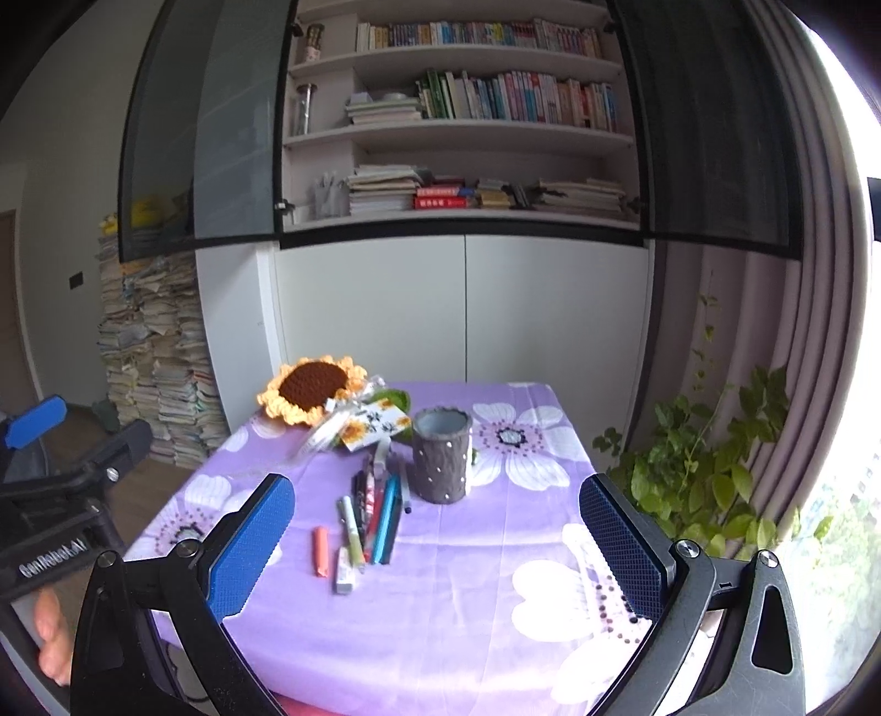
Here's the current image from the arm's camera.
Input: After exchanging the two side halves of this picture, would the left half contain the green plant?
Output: yes
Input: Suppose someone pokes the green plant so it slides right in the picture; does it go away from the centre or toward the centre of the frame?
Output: away from the centre
